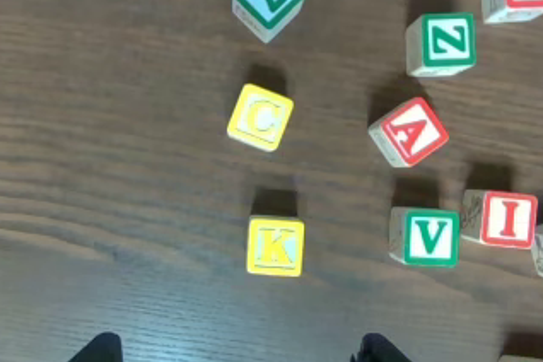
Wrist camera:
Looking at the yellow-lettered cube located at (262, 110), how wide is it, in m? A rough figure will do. Somewhere near 0.03 metres.
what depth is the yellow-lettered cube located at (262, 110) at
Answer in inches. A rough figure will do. The yellow-lettered cube located at (262, 110) sits about 12 inches away.
